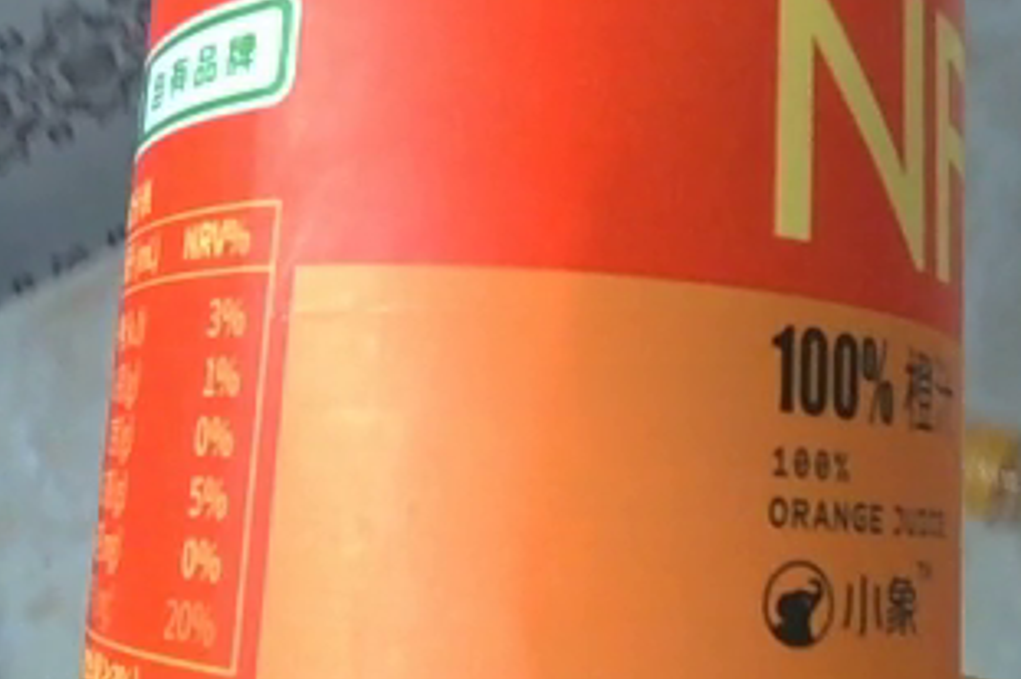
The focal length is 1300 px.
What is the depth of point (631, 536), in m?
0.062
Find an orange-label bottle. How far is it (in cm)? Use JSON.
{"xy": [526, 644], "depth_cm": 6.1}
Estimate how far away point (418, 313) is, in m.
0.064
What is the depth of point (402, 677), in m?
0.061
